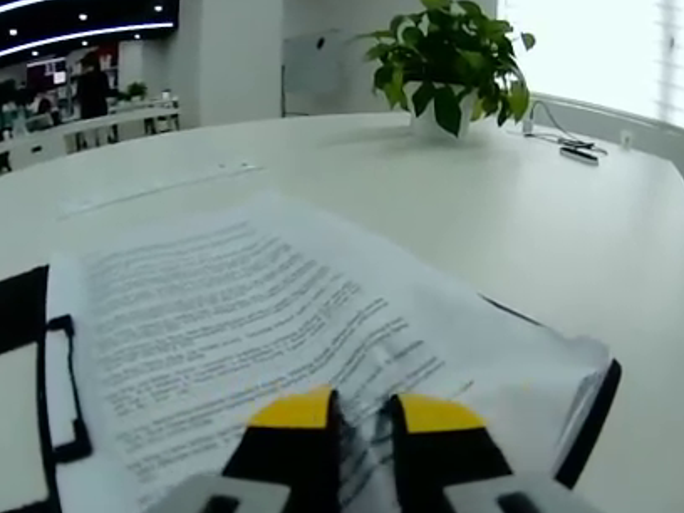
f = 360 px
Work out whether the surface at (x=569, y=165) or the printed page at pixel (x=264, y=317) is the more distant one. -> The surface at (x=569, y=165) is deeper.
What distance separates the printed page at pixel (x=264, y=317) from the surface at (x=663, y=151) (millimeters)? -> The distance is about 2302 mm.
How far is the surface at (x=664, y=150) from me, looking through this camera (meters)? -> 1.328 m from the camera.
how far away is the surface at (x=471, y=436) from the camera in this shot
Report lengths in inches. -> Maybe 3.0 in.
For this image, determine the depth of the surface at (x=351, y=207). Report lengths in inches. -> 13.2 in, roughly.
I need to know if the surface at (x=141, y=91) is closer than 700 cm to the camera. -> Yes.
